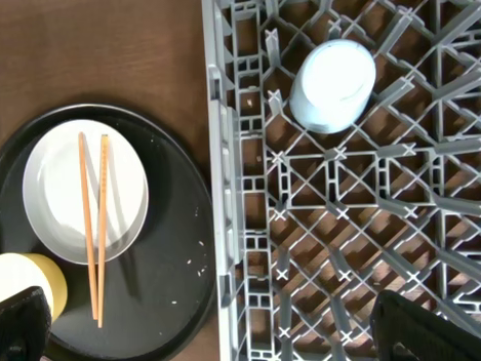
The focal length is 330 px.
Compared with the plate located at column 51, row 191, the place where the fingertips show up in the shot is lower.
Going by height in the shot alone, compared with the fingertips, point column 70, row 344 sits lower.
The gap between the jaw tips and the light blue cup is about 23 centimetres.
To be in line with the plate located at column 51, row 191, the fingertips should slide 22 centimetres left.
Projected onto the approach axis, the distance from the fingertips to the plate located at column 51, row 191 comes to 34 centimetres.
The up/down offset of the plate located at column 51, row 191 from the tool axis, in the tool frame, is 13 centimetres down.
